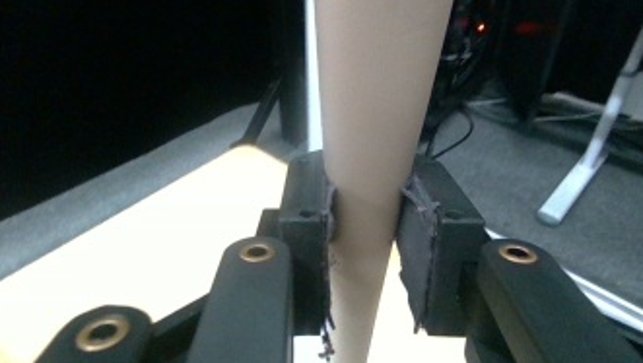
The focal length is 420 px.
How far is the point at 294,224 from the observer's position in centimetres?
7.8

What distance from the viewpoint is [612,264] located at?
116.5 centimetres

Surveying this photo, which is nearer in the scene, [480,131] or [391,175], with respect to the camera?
[391,175]

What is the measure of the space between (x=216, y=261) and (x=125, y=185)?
3.866 feet

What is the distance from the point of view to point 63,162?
135.9 cm

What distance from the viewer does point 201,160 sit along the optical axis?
161.2 centimetres

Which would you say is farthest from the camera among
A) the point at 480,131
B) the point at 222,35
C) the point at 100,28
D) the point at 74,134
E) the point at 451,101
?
the point at 451,101

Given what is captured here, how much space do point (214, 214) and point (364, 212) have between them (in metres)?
0.479

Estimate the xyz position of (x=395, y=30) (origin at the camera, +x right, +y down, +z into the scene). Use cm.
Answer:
(1.2, -2.4, 6.7)

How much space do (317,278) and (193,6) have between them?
156.8 cm

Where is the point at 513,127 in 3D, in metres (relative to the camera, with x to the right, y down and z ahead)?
(0.789, -0.224, 1.723)

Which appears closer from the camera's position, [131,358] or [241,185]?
[131,358]

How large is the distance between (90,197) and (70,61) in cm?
47.3

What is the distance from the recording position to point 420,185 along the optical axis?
0.292 ft

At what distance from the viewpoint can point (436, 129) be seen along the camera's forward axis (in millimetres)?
1752

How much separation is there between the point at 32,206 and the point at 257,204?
116.2 cm

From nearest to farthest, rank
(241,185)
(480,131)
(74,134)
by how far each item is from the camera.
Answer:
(241,185), (74,134), (480,131)

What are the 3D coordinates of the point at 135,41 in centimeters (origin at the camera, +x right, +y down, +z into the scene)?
(-60.8, -45.7, 135.4)

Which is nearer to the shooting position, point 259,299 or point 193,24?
point 259,299

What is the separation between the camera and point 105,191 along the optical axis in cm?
148.5

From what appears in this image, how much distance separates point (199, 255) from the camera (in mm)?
495

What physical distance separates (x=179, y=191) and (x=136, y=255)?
0.381 feet

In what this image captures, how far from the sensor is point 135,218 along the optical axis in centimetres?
54.9
